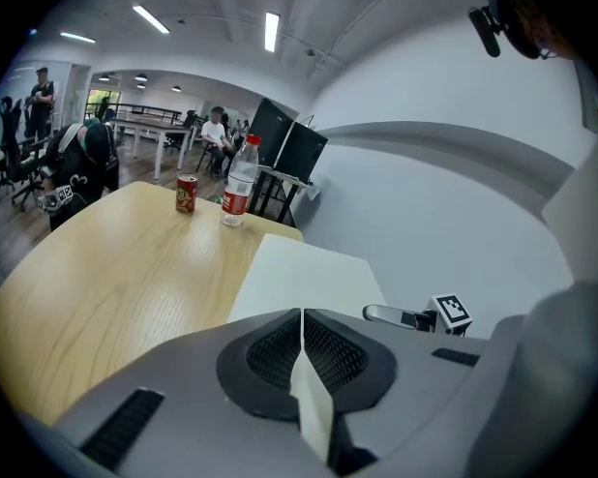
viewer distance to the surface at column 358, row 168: 115.7 centimetres
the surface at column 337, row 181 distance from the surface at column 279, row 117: 81.8 centimetres
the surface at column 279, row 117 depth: 91.4 centimetres
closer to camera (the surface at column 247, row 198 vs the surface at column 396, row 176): the surface at column 247, row 198
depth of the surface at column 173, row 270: 20.5 centimetres
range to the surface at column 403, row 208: 72.2 centimetres
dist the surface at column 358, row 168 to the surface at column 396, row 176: 43.3 centimetres
